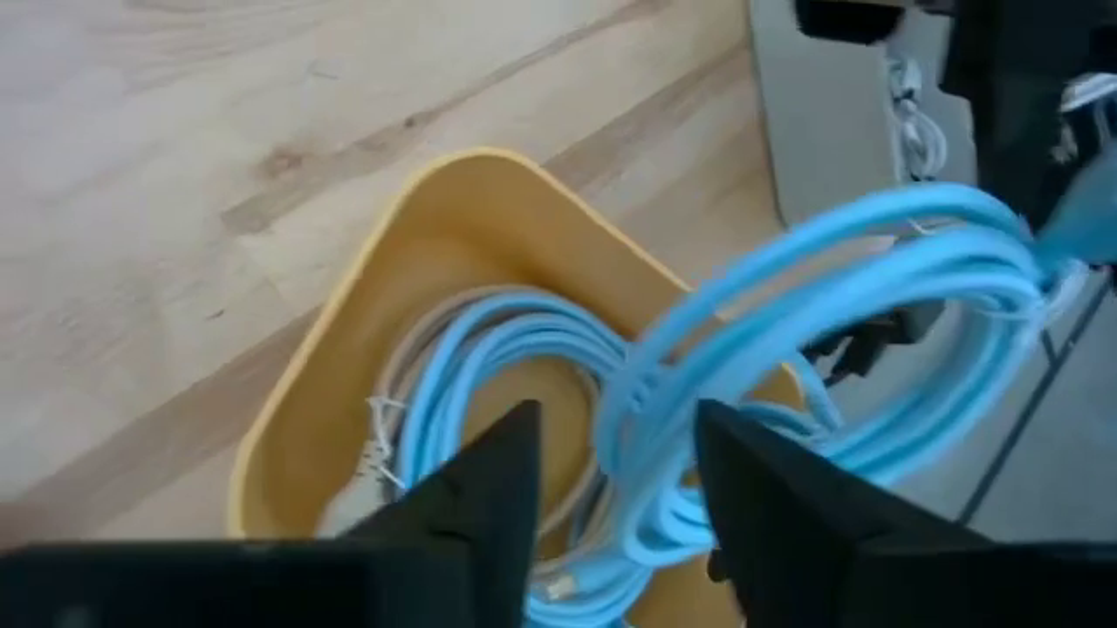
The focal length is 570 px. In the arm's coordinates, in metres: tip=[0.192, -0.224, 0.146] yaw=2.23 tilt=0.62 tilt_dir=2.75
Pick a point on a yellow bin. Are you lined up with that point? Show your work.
Yellow bin: pixel (411, 299)
Spot straight below the gripper: (438, 361)
Offset right in the picture ≈ 0.004 m
Offset up in the picture ≈ 0.021 m
Picture right, in the arm's axes = (cos(yaw), sin(yaw)) = (cos(2.23), sin(2.23)) = (-0.612, 0.790)
Picture up, in the arm's axes = (-sin(yaw), cos(yaw)) = (-0.790, -0.612)
Move = offset right × picture right + offset up × picture up = 0.004 × (-0.612, 0.790) + 0.021 × (-0.790, -0.612) = (-0.019, -0.010) m
Goal = tip + move = (0.192, -0.224) + (-0.019, -0.010) = (0.173, -0.234) m
Length of the move = √((-0.019)² + (-0.010)²) = 0.021 m
Lined up (within 0.02 m)? 0.021 ≥ 0.02, so no
